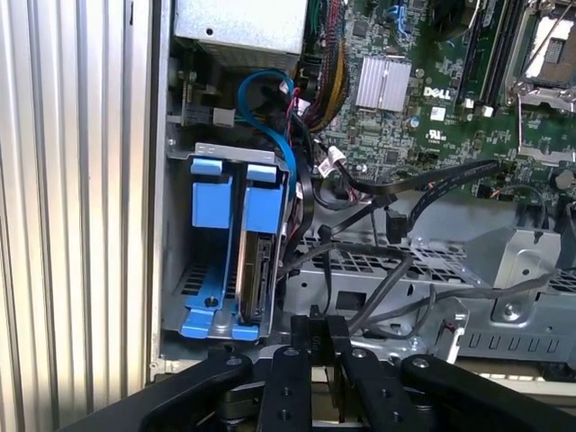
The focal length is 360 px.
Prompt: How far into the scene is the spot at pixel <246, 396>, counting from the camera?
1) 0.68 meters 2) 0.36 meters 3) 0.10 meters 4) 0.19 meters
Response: 3

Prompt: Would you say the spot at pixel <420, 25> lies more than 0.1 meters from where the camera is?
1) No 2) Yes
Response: 2

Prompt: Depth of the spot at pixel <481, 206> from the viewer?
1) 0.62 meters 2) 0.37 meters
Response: 2

